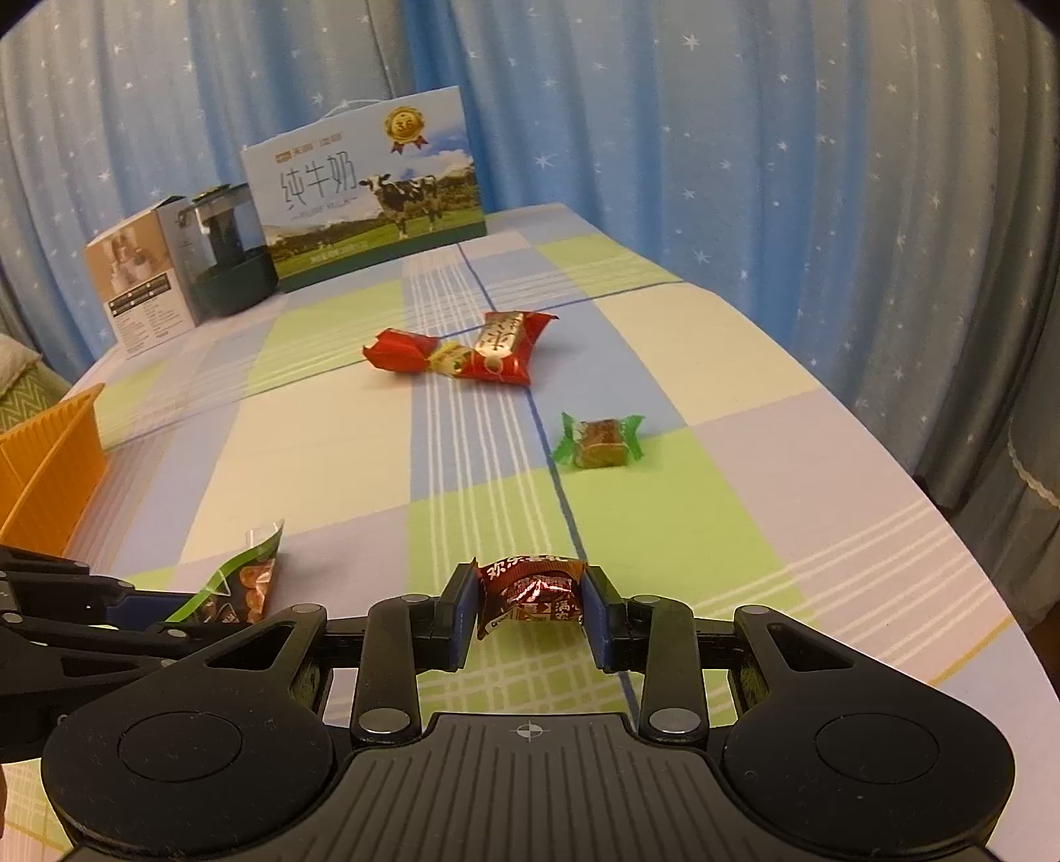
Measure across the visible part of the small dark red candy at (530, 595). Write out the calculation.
Actual size ≈ 1.9 cm
Opposite edges: (523, 556), (535, 620)
Size in pixels = √((535 - 523)² + (620 - 556)²) = 65 px
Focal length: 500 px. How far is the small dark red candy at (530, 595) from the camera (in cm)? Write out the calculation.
Distance from the camera = focal length × actual size / size in pixels = 500 × 1.9 / 65 = 14.6 cm
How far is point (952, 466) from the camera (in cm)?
93.2
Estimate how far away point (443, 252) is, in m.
0.553
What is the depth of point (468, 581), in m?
0.121
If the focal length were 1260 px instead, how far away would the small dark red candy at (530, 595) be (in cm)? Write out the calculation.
Distance from the camera = focal length × actual size / size in pixels = 1260 × 1.9 / 65 = 36.8 cm
